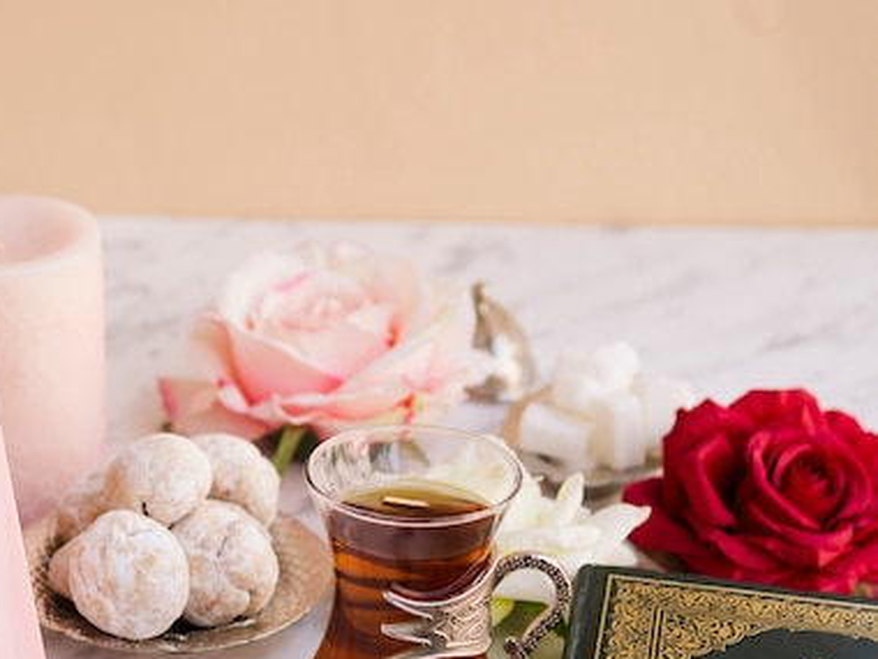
Which one is closer up, the glass of tea at (414, 620) or the pink candle?
=> The glass of tea.
What is the depth value of the powdered sugar cookie at (128, 574) (centimetres)?
=> Approximately 74.6 centimetres.
Looking at this photo, what's the depth of the gold plate (centimetres)?
=> Approximately 76.8 centimetres.
Is the point at (698, 144) at less than 80 centimetres from the camera? Answer yes or no.
=> No.
farther from camera: the point at (624, 405) or the point at (576, 114)?
=> The point at (576, 114).
Give the depth of the point at (624, 70) relative to the camera. Give it in centimetres.
=> Approximately 106.4 centimetres.
Length of the straight line joining the pink candle at (42, 338) and the glass of tea at (414, 620) (centimetres)?
=> Approximately 18.0 centimetres.
